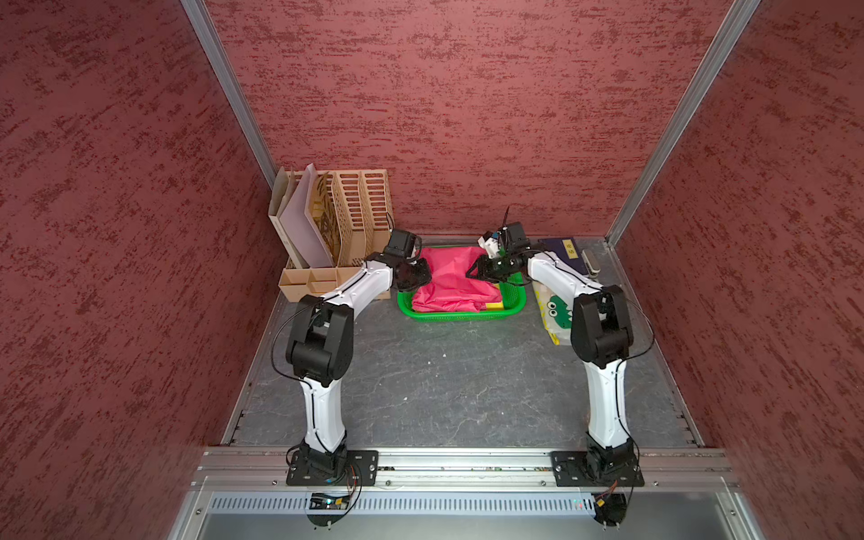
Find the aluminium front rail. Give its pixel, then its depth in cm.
(708, 470), 76.9 cm
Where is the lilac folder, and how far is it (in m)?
(295, 220), 0.947 m
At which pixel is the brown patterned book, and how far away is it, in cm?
(323, 210), 102.7 cm
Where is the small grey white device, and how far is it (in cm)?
(589, 255), 113.3 cm
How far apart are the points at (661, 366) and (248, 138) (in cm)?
136.7
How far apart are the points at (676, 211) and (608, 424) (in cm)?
66.0
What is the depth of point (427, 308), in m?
0.95
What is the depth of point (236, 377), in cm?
90.1
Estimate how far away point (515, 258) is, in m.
0.77
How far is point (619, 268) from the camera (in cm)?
121.6
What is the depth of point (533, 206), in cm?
116.4
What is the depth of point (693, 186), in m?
0.88
